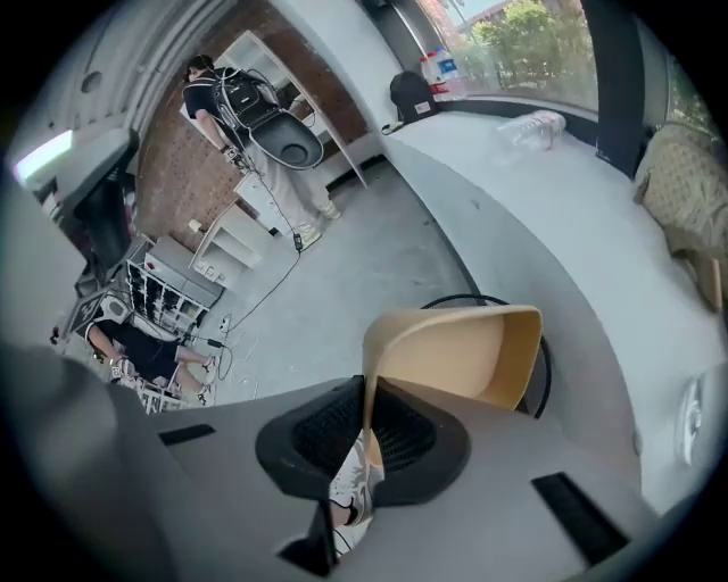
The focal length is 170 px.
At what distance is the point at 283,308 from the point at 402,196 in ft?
3.494

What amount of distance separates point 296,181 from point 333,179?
0.880 m

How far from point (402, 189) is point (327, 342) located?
3.579ft

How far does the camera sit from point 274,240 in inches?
80.31

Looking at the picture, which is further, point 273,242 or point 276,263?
point 273,242

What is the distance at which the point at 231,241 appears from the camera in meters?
1.710

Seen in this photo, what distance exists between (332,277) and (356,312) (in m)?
0.304

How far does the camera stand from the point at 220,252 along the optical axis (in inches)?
78.97

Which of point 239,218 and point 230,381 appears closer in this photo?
point 230,381

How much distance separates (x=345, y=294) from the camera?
0.809 metres

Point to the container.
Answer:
[461,356]

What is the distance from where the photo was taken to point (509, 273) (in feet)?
0.708

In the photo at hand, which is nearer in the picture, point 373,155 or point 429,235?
point 429,235

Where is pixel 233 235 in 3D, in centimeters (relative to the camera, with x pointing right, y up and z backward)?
(-152.0, 62.5, -160.6)

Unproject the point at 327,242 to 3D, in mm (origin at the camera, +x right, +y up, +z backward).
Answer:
(-292, 347, -1191)

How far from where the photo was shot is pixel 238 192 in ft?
3.981

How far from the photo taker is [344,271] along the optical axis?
2.991ft

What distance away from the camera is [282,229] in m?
1.584
